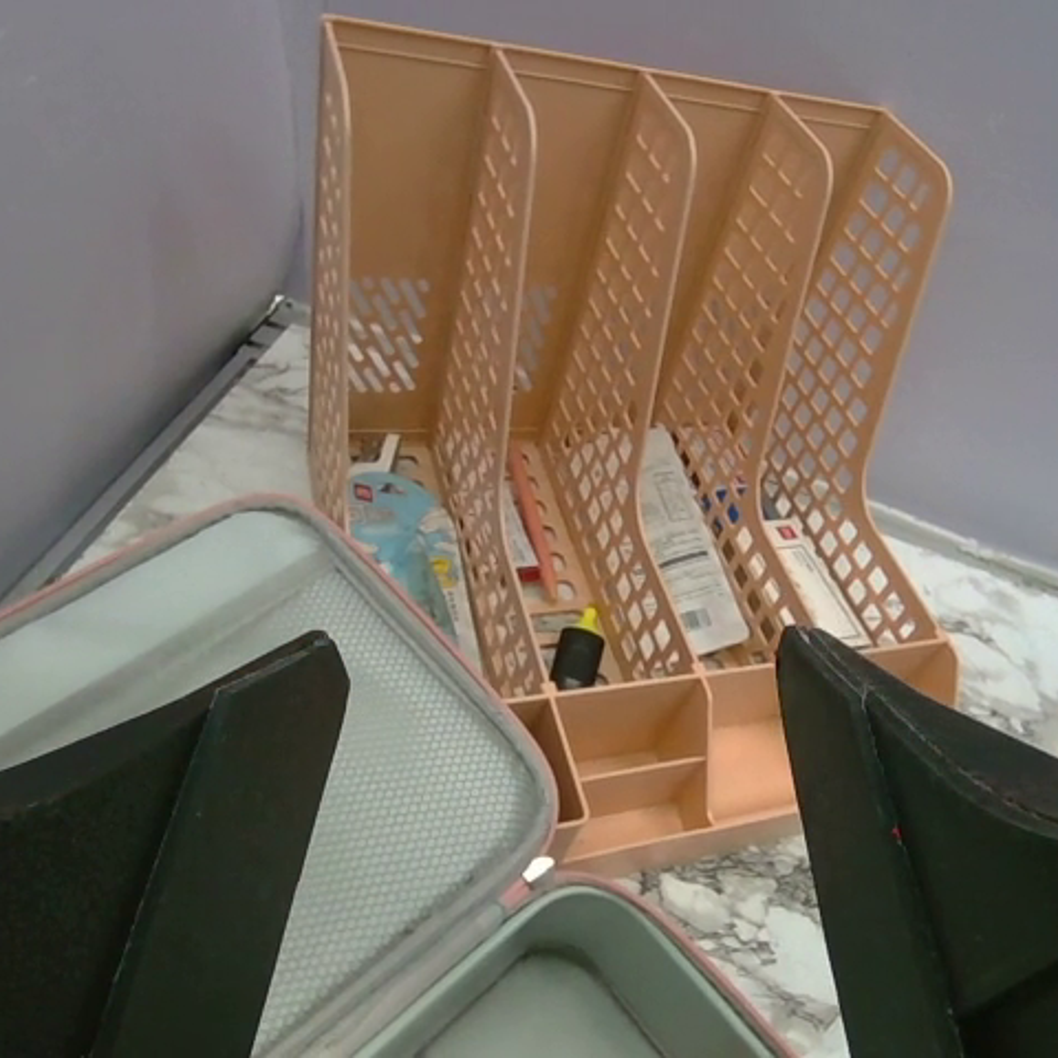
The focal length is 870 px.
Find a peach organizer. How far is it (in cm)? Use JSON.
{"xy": [576, 254], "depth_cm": 52.1}
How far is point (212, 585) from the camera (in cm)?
37.8
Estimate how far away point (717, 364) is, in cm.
55.7
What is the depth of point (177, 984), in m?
0.089
